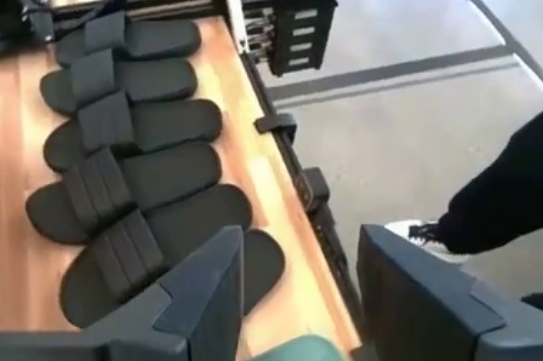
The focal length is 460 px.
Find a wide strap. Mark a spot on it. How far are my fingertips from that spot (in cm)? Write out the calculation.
Where the fingertips would meet: at (304, 246), depth ~ 11.0 cm
Wide strap: at (92, 70), depth ~ 70.1 cm
Ahead = object depth - fingertip depth = 70.1 - 11.0 = 59.1 cm
Right of the fingertips ~ -26.7 cm
Down from the fingertips ~ -16.4 cm
Total distance = sqrt(ahead**2 + right**2 + down**2) = sqrt(59.1**2 + (-26.7)**2 + (-16.4)**2) = 66.9 cm
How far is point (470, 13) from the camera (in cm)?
231.2
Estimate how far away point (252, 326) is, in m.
0.553
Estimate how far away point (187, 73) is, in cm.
74.4
